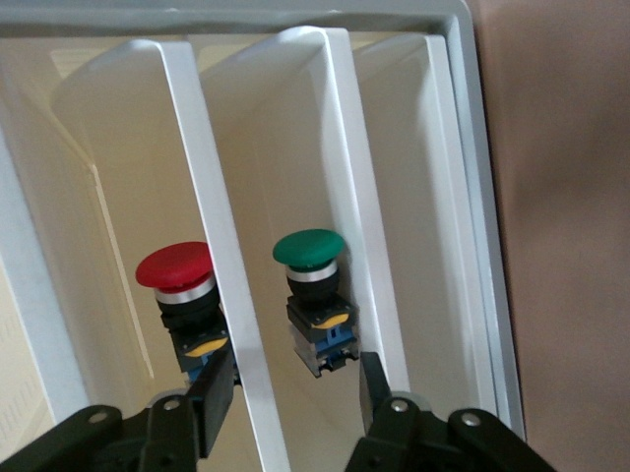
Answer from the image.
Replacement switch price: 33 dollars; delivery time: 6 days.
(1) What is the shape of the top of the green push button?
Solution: A rounded mushroom-like dome
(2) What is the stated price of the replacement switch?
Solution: 33 dollars
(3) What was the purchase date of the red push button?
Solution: The purchase date of the red push button cannot be determined from the photo.
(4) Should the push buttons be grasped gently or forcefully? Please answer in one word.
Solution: Gently
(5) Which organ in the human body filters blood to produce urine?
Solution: The kidney
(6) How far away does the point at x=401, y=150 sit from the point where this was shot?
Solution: 244 millimeters.
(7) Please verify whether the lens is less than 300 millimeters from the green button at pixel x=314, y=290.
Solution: Yes.
